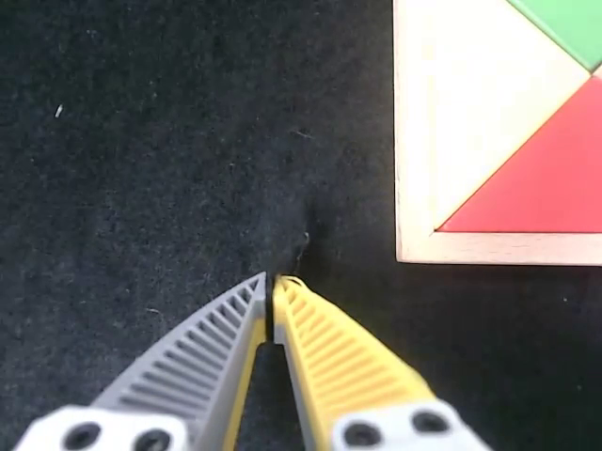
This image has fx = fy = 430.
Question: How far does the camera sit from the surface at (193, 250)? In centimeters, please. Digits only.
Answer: 14.4

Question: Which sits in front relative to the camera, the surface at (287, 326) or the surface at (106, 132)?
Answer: surface at (287, 326)

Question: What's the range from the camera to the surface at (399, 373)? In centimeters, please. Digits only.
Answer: 8.6

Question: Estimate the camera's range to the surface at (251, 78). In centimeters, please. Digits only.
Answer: 14.9

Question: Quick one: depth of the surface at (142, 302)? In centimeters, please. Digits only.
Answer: 14.3

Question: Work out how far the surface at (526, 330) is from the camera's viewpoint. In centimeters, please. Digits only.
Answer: 13.3

